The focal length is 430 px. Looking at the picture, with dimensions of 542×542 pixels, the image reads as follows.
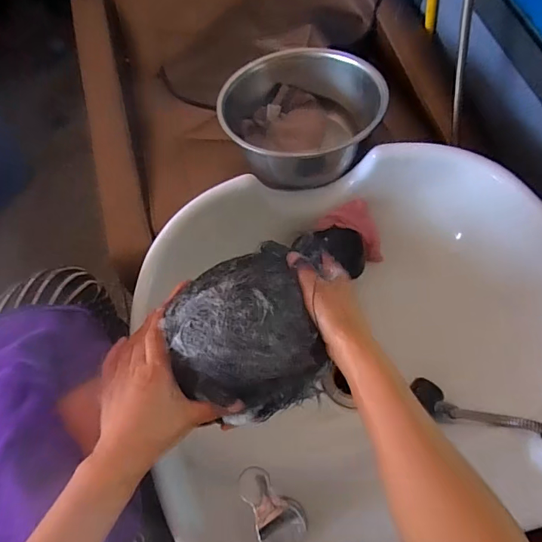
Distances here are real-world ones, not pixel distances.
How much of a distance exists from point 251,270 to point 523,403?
0.430 m

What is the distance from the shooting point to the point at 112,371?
407mm

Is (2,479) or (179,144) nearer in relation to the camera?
(2,479)

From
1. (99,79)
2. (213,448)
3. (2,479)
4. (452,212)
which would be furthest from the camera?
(99,79)

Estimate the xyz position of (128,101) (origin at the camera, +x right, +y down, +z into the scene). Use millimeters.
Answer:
(-301, -357, 903)

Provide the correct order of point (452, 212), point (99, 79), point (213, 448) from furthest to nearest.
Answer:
point (99, 79) > point (452, 212) > point (213, 448)

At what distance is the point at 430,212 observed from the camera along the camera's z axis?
65.0cm

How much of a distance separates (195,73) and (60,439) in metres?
0.806

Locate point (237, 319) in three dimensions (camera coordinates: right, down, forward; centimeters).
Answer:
(-3.0, 4.3, 38.3)

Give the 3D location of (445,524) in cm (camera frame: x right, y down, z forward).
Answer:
(12.6, 18.4, 31.0)

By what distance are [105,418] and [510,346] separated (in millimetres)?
525

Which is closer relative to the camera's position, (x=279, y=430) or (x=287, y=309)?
(x=287, y=309)

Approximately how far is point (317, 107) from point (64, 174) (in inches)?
55.82

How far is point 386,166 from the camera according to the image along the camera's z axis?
649 millimetres

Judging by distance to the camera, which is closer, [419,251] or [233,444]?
[233,444]

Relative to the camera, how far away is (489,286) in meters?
0.615

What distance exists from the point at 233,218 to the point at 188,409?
279 millimetres

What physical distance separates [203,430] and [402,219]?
0.429m

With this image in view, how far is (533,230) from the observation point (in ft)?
1.885

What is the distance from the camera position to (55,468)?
0.385m

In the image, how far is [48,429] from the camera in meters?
0.386

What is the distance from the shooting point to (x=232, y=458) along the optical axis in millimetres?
574

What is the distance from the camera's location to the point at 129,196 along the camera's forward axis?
0.732 m
